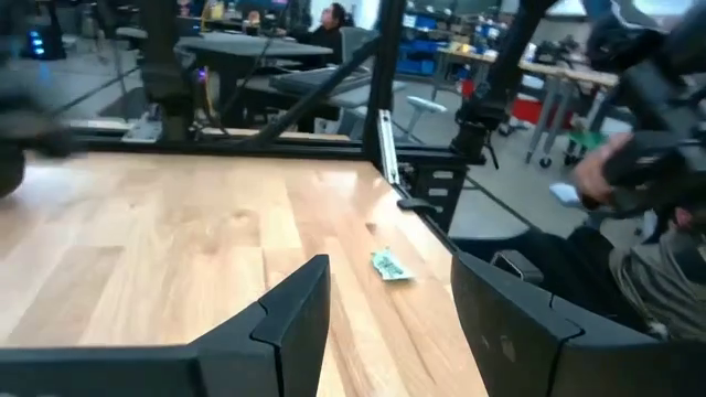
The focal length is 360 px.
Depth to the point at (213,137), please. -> Around 0.662 metres.
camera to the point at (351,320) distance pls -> It's about 0.326 metres away.
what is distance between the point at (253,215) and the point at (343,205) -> Around 0.134 metres.
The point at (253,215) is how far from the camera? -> Maybe 0.470 metres.
